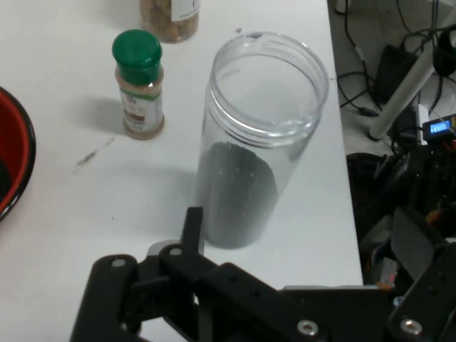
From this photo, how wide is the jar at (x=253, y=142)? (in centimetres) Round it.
6 centimetres
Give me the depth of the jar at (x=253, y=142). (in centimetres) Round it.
22 centimetres
